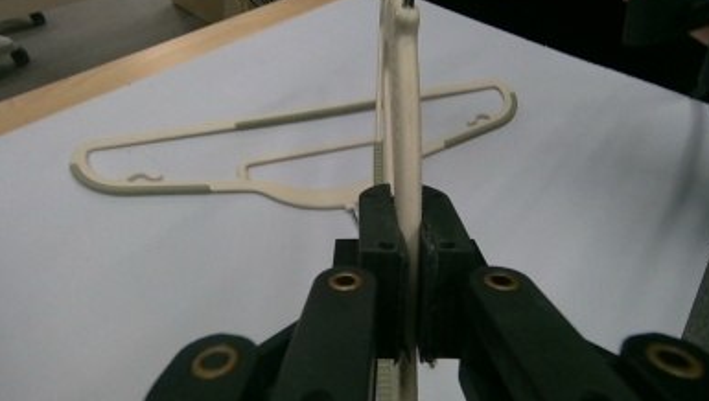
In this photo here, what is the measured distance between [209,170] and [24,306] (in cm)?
14.7

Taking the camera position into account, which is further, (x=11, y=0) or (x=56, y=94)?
(x=11, y=0)

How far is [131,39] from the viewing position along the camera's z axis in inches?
66.11

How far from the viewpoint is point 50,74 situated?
149.0cm

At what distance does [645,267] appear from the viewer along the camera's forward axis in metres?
0.274

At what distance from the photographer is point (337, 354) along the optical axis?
5.6 cm

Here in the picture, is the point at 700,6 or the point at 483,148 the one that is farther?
the point at 483,148

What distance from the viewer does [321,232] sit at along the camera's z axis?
29.0cm

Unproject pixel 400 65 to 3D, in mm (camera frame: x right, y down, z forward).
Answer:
(10, -29, 86)

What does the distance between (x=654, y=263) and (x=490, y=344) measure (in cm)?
28.5

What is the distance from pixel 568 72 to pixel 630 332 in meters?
0.311

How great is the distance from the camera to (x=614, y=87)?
42.4 centimetres

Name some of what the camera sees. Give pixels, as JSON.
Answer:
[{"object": "cream hangers", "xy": [291, 159]}]

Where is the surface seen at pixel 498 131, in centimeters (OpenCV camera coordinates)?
(13.5, -6.5, 37.1)

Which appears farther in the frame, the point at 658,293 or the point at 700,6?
the point at 658,293

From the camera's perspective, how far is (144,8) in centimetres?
187.1

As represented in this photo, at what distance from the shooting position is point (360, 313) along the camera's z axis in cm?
6.5

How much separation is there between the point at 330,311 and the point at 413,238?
0.031m
